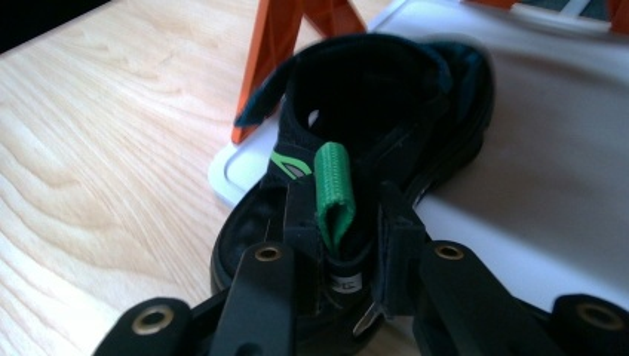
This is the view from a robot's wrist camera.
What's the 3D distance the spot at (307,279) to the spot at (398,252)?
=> around 2.1 centimetres
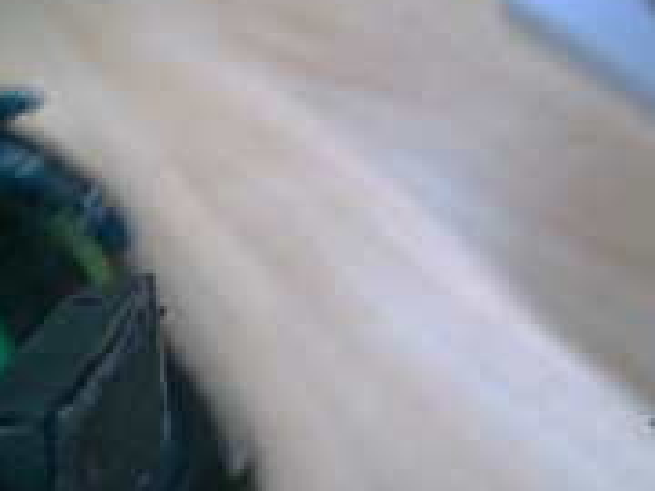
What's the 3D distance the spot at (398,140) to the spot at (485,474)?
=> around 11.7 centimetres
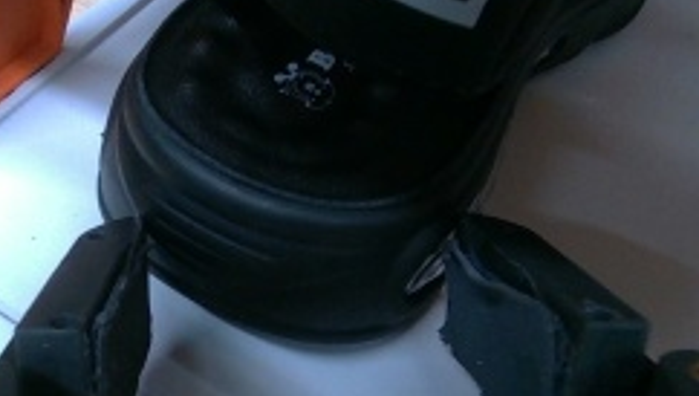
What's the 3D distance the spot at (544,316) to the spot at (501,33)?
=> around 4.0 centimetres
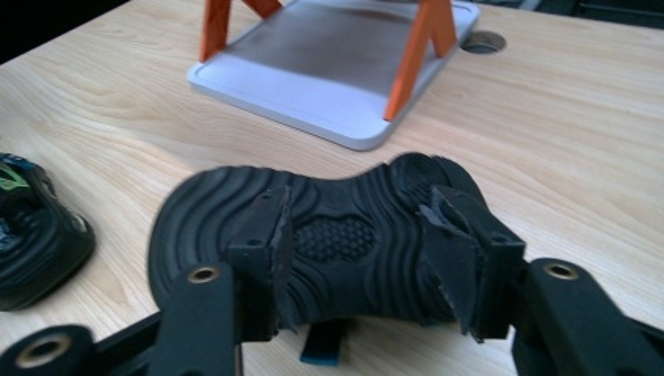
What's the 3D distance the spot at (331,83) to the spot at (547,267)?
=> around 29.3 centimetres
